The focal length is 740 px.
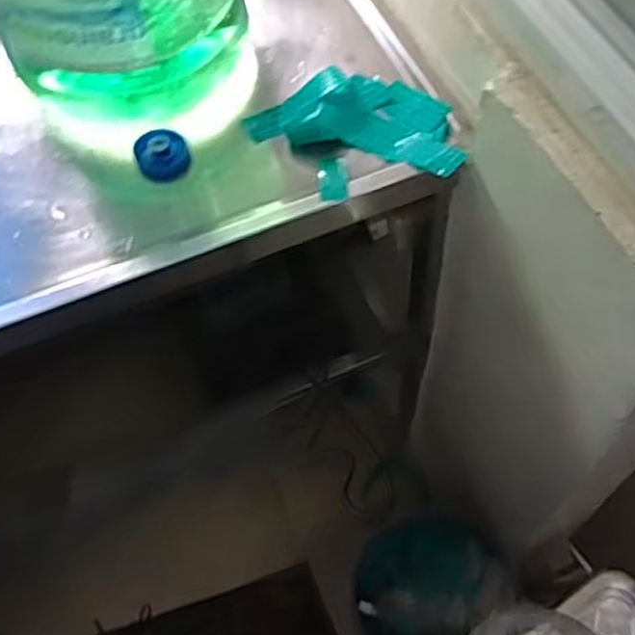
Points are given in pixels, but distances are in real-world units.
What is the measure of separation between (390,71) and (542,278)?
292 millimetres

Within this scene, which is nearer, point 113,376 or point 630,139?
point 630,139

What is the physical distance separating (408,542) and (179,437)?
441 millimetres

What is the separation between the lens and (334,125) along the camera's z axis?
761mm

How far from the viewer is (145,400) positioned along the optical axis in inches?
49.91

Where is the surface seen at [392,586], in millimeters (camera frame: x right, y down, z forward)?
(114, 401, 1106)

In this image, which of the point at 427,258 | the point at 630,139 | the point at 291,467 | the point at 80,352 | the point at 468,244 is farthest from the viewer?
the point at 291,467

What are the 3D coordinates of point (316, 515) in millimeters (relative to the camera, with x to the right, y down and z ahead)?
(1, 384, 1456)

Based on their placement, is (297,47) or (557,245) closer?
(557,245)

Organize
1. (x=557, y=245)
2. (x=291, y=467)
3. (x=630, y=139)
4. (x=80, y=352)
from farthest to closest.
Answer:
1. (x=291, y=467)
2. (x=80, y=352)
3. (x=557, y=245)
4. (x=630, y=139)

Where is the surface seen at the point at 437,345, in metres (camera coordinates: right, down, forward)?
(0.177, 0.040, 1.071)

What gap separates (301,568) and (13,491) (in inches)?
20.07

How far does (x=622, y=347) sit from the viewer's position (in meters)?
0.605

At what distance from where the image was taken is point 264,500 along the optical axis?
1417mm

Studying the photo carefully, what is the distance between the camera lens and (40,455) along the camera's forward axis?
1162 millimetres

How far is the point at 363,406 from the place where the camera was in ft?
4.541

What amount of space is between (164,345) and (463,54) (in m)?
0.739

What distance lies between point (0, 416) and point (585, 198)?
87.5cm

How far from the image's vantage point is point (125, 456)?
1.264m

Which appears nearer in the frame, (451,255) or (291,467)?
(451,255)

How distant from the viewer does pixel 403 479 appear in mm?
1354

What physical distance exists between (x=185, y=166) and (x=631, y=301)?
458mm

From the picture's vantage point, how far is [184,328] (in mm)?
1276
